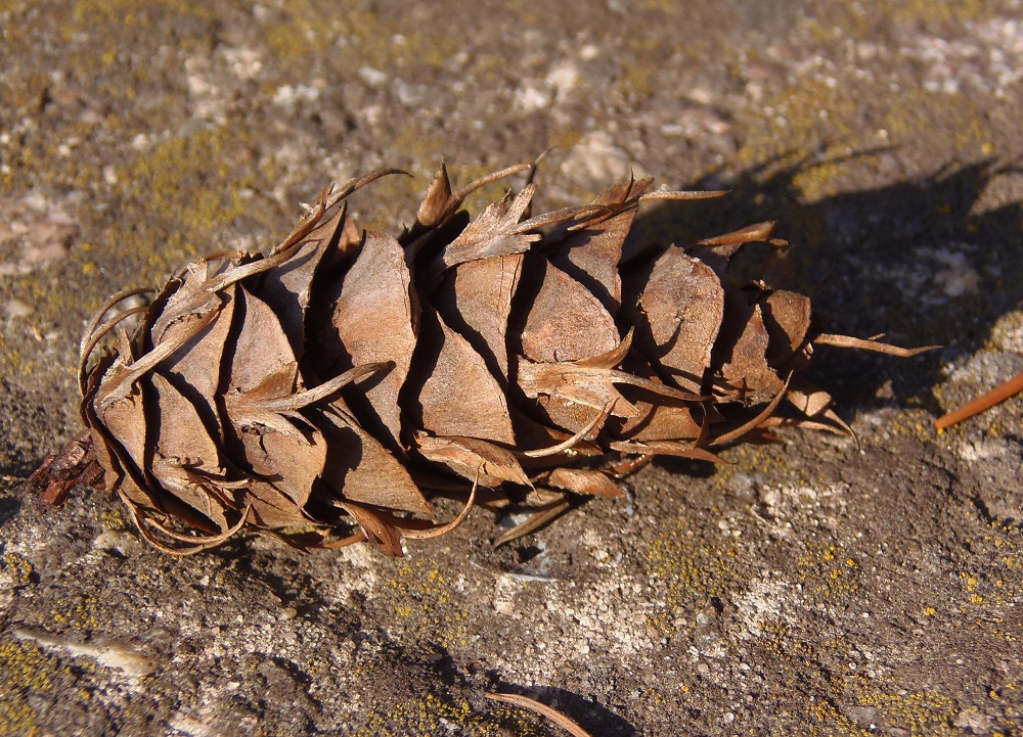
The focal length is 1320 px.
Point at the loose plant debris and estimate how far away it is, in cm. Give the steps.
Location: (434, 372)
Edges: (29, 482), (925, 348)
Size in pixels = sqrt((925 - 29)**2 + (482 - 348)**2) = 906 px
True size ~ 7.4 cm
Depth = focal length * true size / size in pixels = 1320 * 7.4 / 906 = 10.8 cm
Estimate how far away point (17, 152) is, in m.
0.14
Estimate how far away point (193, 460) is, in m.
0.11
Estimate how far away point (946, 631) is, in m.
0.11
